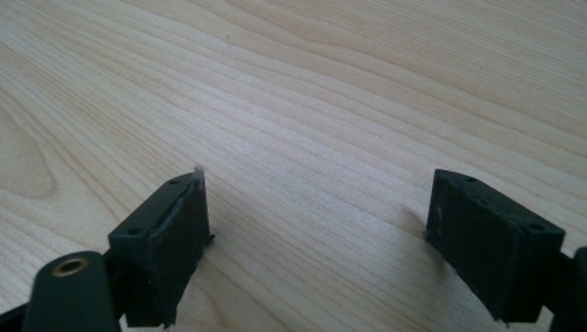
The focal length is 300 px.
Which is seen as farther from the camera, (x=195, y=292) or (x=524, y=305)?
(x=195, y=292)

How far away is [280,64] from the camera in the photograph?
148 mm

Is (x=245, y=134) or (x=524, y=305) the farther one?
(x=245, y=134)

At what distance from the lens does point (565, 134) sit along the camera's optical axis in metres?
0.13

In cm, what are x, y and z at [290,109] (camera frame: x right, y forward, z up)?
(-0.1, 13.4, 2.5)

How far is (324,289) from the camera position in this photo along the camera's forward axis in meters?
0.10

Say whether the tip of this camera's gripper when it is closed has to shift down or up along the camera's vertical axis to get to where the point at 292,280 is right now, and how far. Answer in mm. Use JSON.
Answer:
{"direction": "down", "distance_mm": 31}

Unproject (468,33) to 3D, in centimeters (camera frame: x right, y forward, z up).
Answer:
(9.5, 16.1, 7.1)

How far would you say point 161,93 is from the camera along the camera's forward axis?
5.43 inches

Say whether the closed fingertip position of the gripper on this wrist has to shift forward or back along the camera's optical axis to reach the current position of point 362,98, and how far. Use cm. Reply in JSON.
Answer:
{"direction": "forward", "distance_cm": 2.5}

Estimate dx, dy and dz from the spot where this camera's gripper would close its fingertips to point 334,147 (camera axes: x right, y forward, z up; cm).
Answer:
(0.8, 1.2, 1.4)

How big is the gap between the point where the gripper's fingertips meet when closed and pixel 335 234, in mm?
20

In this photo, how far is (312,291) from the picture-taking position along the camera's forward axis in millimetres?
97

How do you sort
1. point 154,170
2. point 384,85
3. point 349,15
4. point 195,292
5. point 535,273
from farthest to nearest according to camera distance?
point 349,15
point 384,85
point 154,170
point 195,292
point 535,273

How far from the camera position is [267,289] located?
97 millimetres

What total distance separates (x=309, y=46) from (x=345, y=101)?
40 millimetres

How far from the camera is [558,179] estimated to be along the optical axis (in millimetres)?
118

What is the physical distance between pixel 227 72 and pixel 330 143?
2.44 inches

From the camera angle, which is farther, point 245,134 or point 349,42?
point 349,42

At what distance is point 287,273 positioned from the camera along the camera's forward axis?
0.328ft

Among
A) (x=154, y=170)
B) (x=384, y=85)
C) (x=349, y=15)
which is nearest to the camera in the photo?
(x=154, y=170)

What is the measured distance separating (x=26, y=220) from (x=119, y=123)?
0.159ft

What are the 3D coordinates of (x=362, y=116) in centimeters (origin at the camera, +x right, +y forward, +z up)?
(3.0, 13.2, 2.1)

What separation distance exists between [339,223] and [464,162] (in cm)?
5.8

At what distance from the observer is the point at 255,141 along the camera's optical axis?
125mm

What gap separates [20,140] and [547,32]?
0.859 ft

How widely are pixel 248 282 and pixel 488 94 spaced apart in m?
0.13
